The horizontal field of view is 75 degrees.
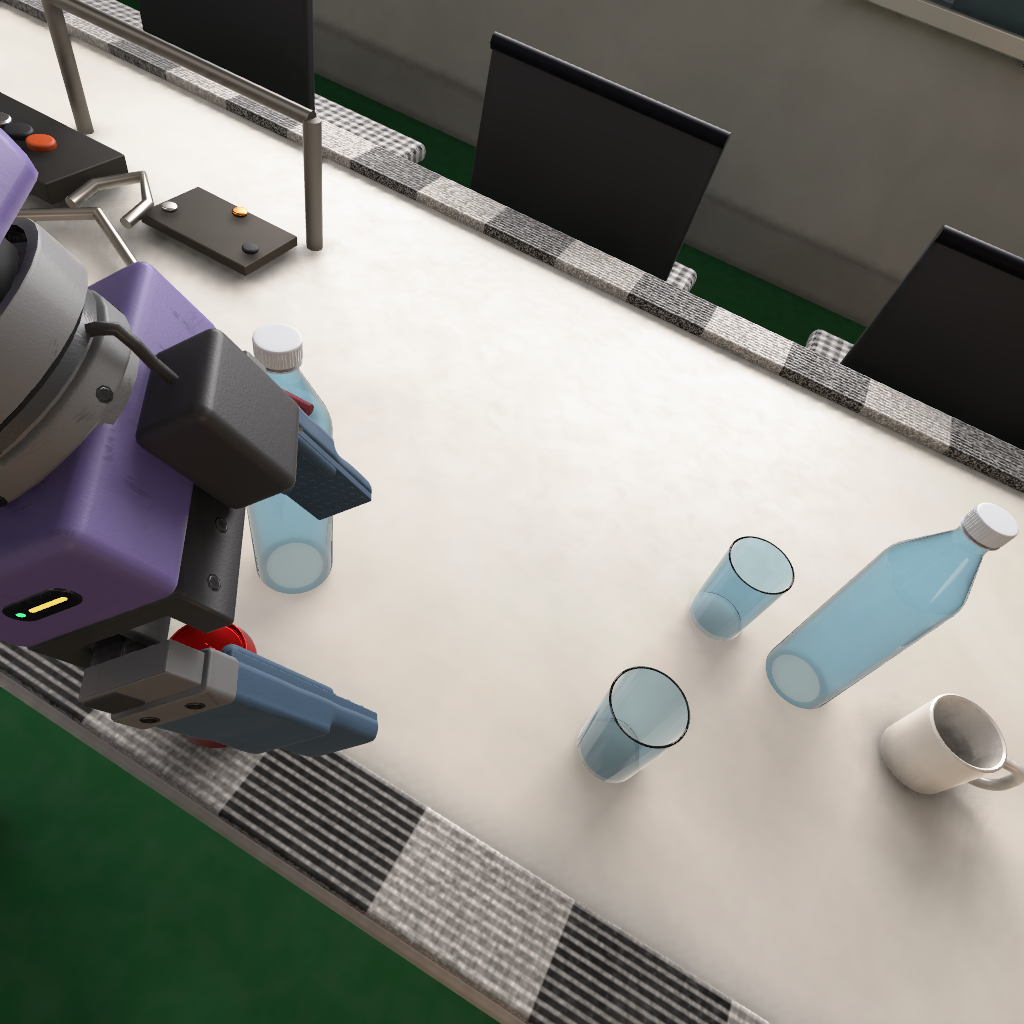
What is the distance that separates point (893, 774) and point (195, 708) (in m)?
0.700

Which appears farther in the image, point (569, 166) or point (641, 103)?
point (569, 166)

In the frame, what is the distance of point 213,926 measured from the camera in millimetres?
1080

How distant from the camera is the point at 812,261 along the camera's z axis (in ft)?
8.742

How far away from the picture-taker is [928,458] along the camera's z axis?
99.4 centimetres

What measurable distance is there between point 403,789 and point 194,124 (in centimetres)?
116.2

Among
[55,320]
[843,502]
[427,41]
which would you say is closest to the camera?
[55,320]

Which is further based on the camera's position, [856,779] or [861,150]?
[861,150]

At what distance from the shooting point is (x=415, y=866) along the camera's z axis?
50.7cm

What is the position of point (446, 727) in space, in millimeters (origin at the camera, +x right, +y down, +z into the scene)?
(-58, 192, 595)

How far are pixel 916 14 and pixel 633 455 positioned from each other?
7.224ft

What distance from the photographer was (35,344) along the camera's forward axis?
0.134 metres

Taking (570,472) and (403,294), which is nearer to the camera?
(570,472)

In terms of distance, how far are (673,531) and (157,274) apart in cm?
68.1

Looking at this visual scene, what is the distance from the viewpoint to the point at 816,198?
2.579 metres

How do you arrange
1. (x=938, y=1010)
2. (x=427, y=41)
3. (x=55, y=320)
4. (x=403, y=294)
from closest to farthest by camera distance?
(x=55, y=320), (x=938, y=1010), (x=403, y=294), (x=427, y=41)

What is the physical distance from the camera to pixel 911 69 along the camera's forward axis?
221.2 centimetres

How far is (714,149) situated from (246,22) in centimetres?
97.0

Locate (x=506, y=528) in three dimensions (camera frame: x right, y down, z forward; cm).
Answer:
(-0.6, 1.8, 74.7)

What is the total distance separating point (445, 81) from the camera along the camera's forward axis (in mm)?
2922

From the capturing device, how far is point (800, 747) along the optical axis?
65.6 cm

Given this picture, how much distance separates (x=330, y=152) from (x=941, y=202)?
7.545 ft

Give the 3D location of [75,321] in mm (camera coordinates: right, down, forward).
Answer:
(-93, -40, 142)
